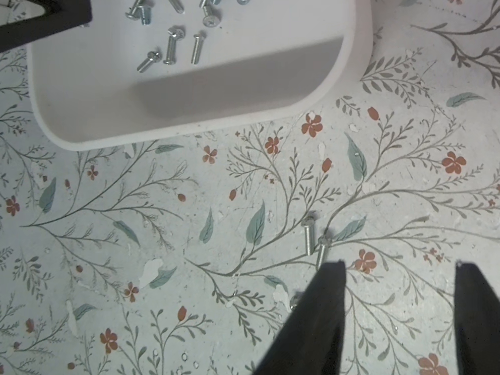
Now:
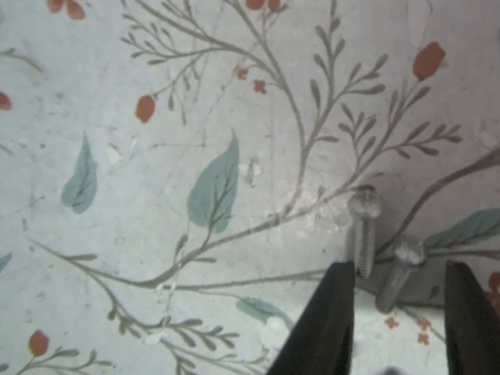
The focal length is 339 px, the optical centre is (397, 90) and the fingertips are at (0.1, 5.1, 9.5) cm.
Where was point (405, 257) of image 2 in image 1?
[325, 246]
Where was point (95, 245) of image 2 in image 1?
[210, 257]
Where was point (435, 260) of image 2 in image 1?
[337, 246]
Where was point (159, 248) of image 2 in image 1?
[234, 255]
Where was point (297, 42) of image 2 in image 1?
[284, 163]
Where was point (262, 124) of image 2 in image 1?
[273, 195]
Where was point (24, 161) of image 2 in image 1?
[187, 222]
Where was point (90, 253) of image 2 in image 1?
[207, 262]
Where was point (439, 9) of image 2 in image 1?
[328, 146]
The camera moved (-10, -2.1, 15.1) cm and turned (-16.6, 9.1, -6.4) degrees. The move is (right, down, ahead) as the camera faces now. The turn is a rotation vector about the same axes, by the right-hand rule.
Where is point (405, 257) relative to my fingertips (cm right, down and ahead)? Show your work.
Match in image 1: (325, 246)
Lens distortion: small
Corrected for the turn = (325, 246) rotated by (16.6, -9.1, 6.4) degrees = (263, 132)
Shift in x = 263 − 405 = -142 px
Pixels from centre = 263 − 397 = -134 px
Depth = (focal length × move right − pixels from centre × move ahead) ÷ shift = (339 × (-10) − (-134) × 15.1) ÷ (-142) = (-3390 − (-2023.4)) ÷ (-142) = -1366.6 ÷ (-142) = 9.6 cm
Right of the camera ≈ 0.2 cm
Down from the camera ≈ 4.4 cm
From the fingertips = (right, down, depth) − fingertips = (0.2, 4.4, 9.6) − (0.1, 5.1, 9.5) = (0.1, -0.7, 0.1) cm
Between the fingers? yes
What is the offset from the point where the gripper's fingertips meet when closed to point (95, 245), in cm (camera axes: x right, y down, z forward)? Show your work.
Match in image 1: (210, 257)
Lens distortion: small, but non-square pixels can throw off triangulation
Depth by eye ≈ 11.2 cm
Right of the camera ≈ -10.0 cm
Down from the camera ≈ 4.8 cm
From the fingertips = (right, down, depth) − fingertips = (-10.0, 4.8, 11.2) − (0.1, 5.1, 9.5) = (-10.1, -0.3, 1.7) cm
Between the fingers? no
